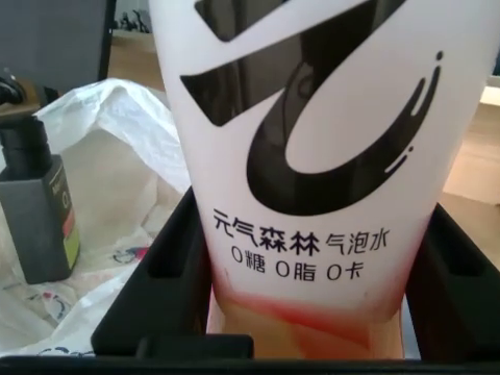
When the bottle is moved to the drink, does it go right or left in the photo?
right
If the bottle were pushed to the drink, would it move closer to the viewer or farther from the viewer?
closer
